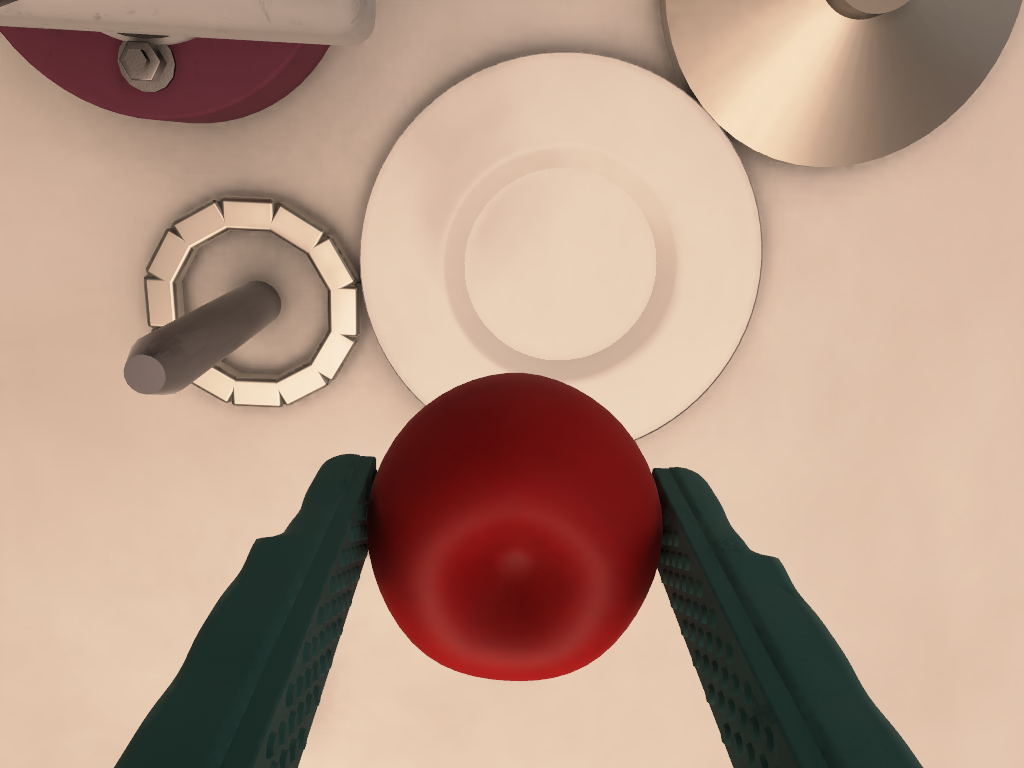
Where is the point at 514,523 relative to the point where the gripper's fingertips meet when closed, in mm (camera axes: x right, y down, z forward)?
(0, -1, -36)

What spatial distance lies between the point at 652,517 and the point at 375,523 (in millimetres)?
51

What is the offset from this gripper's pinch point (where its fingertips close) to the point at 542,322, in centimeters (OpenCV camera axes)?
(1.7, -5.9, 26.7)

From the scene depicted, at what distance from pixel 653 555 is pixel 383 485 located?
0.05 m

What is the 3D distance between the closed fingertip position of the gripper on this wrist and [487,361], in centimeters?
26.9

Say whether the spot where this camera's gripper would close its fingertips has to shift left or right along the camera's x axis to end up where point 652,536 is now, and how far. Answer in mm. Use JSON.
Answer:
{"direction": "right", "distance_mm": 25}

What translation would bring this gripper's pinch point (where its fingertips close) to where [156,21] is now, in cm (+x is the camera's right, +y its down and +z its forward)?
(-10.6, -13.2, 6.0)

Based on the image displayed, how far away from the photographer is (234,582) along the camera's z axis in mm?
113

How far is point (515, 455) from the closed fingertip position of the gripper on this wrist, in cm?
3.8

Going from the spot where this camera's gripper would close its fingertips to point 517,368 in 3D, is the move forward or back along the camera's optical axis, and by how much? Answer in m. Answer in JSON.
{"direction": "forward", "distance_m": 0.270}

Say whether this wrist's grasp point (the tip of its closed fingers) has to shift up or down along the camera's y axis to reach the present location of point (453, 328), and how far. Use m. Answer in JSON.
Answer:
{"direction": "up", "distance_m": 0.056}

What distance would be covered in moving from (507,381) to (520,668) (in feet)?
0.17

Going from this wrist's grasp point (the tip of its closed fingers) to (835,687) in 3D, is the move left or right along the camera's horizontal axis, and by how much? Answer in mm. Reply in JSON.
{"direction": "right", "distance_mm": 41}

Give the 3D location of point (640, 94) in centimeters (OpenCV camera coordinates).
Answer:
(6.6, -14.9, 39.2)

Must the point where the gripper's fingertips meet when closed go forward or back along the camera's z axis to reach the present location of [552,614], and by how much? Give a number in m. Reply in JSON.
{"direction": "back", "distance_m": 0.029}

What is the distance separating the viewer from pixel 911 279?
435 mm

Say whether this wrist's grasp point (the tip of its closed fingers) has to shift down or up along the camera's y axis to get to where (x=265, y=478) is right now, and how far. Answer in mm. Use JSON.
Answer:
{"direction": "down", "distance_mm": 33}

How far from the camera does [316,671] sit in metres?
0.11

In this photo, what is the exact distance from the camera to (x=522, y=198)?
1.355 feet

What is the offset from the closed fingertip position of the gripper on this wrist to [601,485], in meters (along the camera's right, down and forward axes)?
(0.015, -0.007, -0.034)
